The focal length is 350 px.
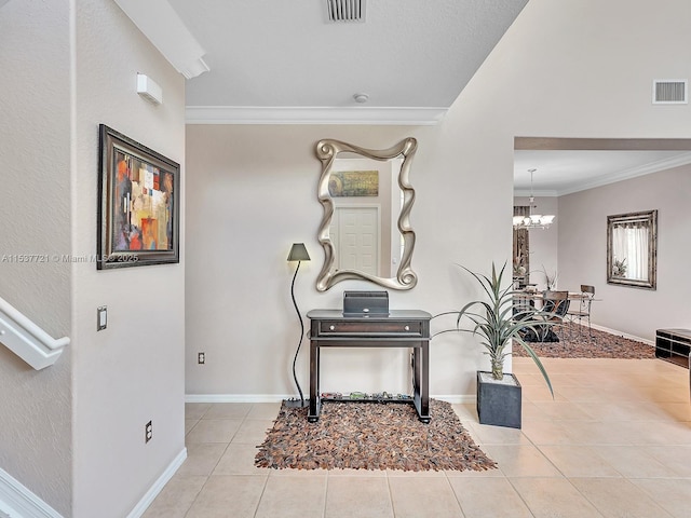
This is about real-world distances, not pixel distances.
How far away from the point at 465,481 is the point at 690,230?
199 inches

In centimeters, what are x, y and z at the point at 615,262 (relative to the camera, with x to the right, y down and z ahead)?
(463, 6, 604)

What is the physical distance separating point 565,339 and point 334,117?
5148 mm

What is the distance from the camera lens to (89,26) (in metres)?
1.47

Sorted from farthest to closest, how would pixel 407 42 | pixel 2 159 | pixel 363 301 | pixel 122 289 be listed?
1. pixel 363 301
2. pixel 407 42
3. pixel 122 289
4. pixel 2 159

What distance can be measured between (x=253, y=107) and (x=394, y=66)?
4.42ft

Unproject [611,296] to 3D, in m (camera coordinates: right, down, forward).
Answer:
(4.62, 0.65, 6.12)

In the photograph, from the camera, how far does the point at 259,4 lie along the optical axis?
5.92ft

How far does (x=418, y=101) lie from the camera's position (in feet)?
9.79

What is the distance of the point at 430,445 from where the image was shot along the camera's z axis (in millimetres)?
2518

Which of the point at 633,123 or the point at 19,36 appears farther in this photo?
the point at 633,123

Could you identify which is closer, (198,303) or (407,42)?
(407,42)

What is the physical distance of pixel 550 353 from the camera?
492 centimetres

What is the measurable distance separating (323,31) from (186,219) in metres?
2.04

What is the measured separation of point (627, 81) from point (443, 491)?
3.81 meters

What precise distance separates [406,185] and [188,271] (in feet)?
7.09

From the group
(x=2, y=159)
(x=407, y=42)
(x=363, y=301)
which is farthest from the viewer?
(x=363, y=301)

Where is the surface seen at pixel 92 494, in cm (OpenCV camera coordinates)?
(-107, 99, 149)

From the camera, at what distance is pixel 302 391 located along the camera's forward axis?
3305 millimetres

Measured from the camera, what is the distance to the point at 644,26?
3240mm

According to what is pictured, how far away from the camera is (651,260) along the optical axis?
17.3 feet

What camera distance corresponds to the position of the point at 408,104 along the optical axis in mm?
3025

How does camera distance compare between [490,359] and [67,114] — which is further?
[490,359]
